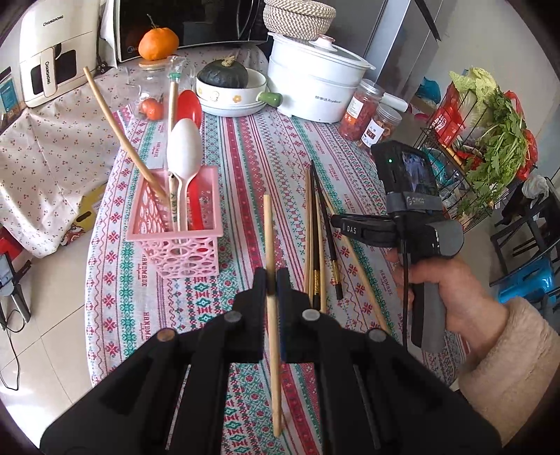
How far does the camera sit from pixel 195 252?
17.8 centimetres

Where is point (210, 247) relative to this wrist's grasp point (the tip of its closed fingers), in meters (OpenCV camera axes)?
(-0.050, -0.012, 0.044)

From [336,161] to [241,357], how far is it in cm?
39.4

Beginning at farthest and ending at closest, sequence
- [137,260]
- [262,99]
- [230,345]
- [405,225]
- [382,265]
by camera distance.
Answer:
[262,99]
[382,265]
[137,260]
[405,225]
[230,345]

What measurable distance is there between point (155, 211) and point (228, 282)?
111 millimetres

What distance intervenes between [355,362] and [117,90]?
2.081ft

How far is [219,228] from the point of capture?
0.508 feet

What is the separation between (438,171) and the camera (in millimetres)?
432

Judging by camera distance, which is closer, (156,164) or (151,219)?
(151,219)

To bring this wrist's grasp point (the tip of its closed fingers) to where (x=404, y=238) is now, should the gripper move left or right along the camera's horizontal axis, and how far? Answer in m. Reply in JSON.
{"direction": "right", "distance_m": 0.110}

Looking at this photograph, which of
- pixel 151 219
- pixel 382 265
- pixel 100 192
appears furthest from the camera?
pixel 100 192

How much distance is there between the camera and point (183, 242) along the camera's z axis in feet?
0.528

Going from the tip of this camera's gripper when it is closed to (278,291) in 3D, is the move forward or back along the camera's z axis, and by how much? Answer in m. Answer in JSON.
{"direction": "back", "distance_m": 0.029}

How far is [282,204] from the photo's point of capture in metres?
0.310

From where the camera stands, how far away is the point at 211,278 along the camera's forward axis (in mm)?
231

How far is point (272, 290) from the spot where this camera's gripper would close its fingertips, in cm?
1.2

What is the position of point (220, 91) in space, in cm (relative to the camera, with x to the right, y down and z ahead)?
(-9.3, -23.9, 34.0)

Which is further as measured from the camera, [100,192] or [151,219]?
[100,192]

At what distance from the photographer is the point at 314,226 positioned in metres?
0.292

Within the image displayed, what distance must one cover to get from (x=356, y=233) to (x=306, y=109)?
1.107 feet

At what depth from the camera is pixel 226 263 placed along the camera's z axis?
24.5 centimetres

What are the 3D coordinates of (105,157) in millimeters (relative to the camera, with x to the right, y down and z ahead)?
(-478, -181, 468)

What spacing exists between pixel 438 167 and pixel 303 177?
40.4 centimetres

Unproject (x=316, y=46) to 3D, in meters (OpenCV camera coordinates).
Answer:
(0.100, -0.379, 0.347)

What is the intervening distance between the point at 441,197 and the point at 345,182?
1.099ft

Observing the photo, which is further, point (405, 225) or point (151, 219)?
point (151, 219)

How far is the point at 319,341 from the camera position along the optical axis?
6.4 centimetres
